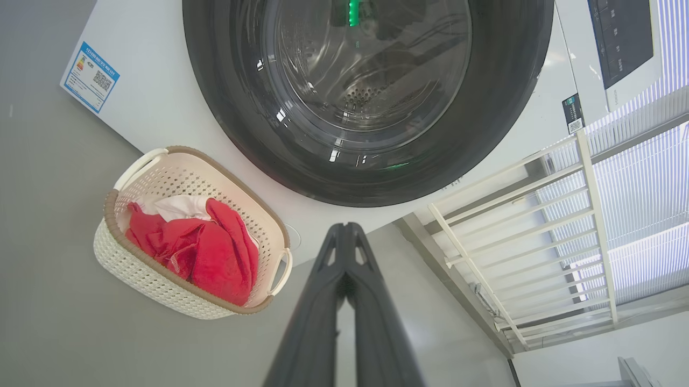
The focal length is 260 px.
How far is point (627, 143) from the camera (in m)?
1.445
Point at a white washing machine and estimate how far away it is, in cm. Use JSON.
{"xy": [357, 101], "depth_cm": 46.3}
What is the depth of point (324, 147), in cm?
47.7
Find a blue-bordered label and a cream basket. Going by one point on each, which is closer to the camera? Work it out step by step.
Blue-bordered label: pixel (92, 77), depth ≈ 42.6 cm
Cream basket: pixel (173, 171), depth ≈ 49.2 cm
Compare the depths: 42.6 < 49.2
Closer to the camera: blue-bordered label
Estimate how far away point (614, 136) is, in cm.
142.8
